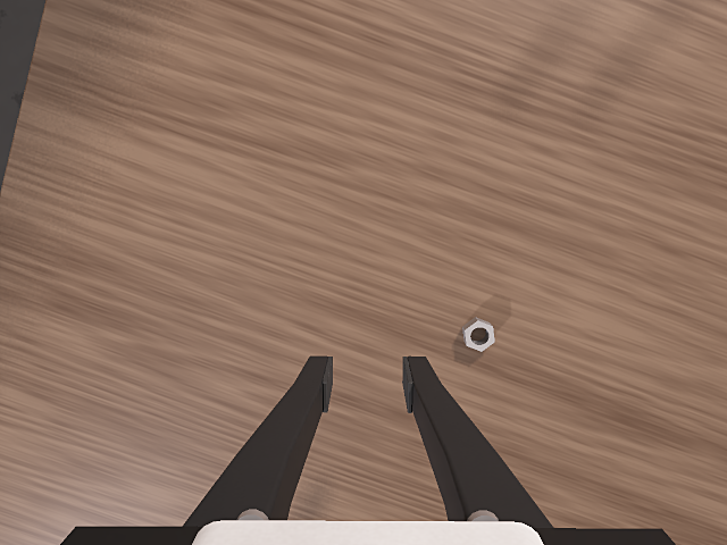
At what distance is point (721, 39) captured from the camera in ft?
0.678

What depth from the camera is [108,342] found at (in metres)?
0.236

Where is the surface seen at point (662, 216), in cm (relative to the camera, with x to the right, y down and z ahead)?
(13.3, -2.5, 21.9)

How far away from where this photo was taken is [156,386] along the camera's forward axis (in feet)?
0.784

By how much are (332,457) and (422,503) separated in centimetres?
5.0

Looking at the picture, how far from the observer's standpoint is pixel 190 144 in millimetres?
220

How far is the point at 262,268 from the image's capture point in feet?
0.749

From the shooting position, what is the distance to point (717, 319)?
22.5 cm

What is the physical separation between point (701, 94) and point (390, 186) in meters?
0.138

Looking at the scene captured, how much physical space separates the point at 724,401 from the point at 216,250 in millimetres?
247

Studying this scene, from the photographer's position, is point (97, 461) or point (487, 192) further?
point (97, 461)

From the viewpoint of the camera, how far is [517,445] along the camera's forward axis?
0.238 meters

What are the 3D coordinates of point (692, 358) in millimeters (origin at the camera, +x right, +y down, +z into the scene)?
(152, 40, 228)

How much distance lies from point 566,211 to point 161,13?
0.197m

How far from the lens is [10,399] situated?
24.3 cm

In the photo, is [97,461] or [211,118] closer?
[211,118]

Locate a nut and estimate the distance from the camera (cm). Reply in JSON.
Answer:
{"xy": [483, 342], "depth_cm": 22.6}

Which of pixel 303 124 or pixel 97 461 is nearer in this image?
pixel 303 124
